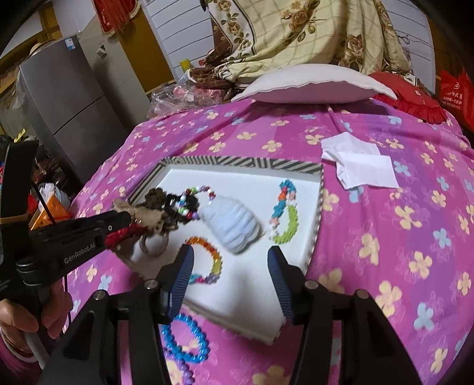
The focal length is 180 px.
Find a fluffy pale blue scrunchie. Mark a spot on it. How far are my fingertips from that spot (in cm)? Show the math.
Where the fingertips would meet: pixel (230, 252), depth: about 12.9 cm
Fluffy pale blue scrunchie: pixel (233, 224), depth: about 19.9 cm
Forward = object depth - fingertip depth = 19.9 - 12.9 = 7.0 cm
Right of the fingertips: about 0.4 cm
Down from the fingertips: about -1.3 cm
Total distance = sqrt(forward^2 + right^2 + down^2) = sqrt(7.0^2 + 0.4^2 + (-1.3)^2) = 7.1 cm
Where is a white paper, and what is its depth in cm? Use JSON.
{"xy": [359, 162], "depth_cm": 22.5}
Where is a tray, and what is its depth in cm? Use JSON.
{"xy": [240, 302], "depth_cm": 17.7}
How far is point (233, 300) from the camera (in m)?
0.181
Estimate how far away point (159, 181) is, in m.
0.382
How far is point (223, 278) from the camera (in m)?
0.202
